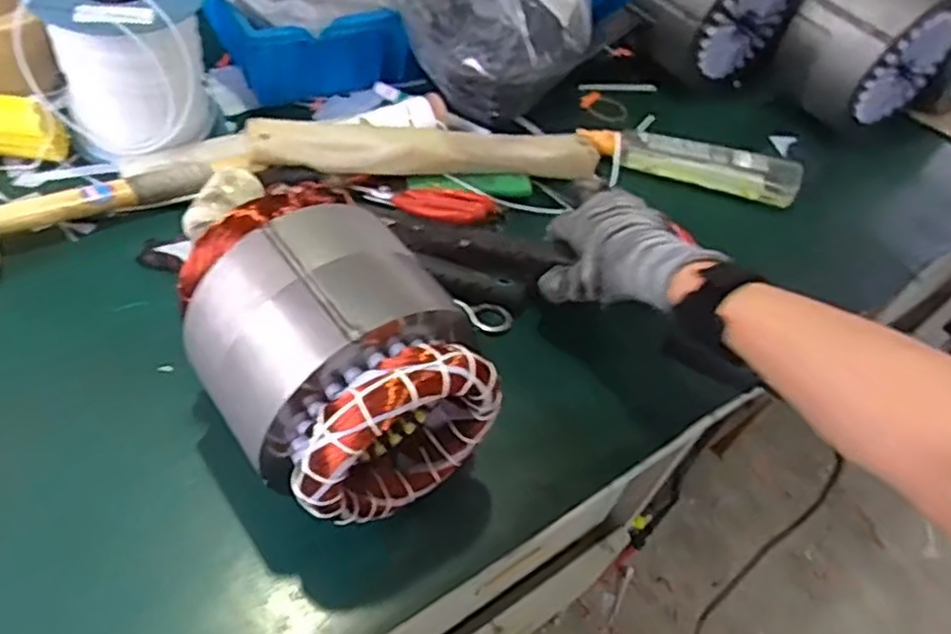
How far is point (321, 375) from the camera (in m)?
0.381
